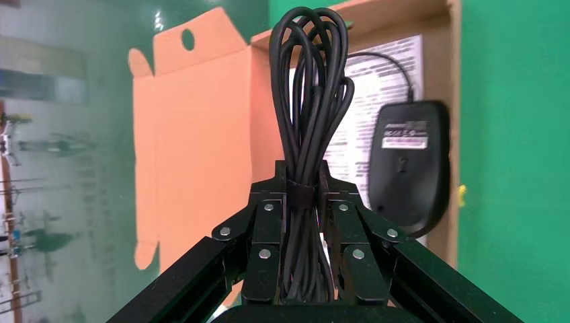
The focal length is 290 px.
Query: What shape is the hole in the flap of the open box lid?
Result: Oval
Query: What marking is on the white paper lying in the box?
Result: Lines of small printed text
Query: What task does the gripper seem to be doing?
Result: It seems to be packing a corded computer mouse into a box or taking it out.
Query: depth from camera for the white sheet at (x=376, y=81)
Roughly is fine.
Result: ~24 cm
Query: In terms of distance from the camera, by what margin does point (x=220, y=173) exceed point (x=420, y=209)? Roughly is fine.
Result: ~14 cm
Query: Please determine how far apart point (x=458, y=139) and the white sheet at (x=376, y=81) are. Roughly is fine.
Result: ~8 cm
